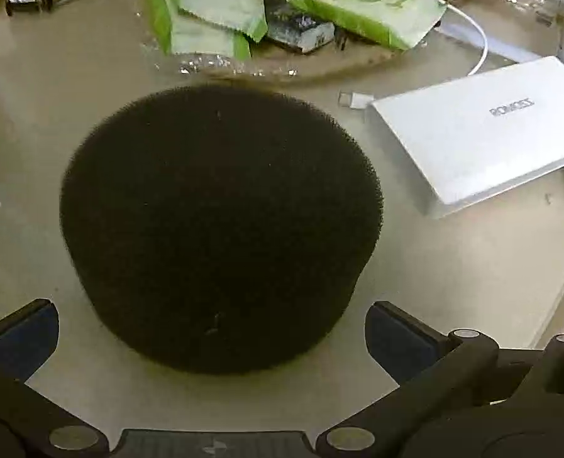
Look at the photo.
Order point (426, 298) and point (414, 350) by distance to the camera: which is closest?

It looks like point (414, 350) is nearer.

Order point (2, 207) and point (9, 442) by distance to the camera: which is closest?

It looks like point (9, 442) is nearer.

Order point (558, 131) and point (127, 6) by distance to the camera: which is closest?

It looks like point (558, 131) is nearer.

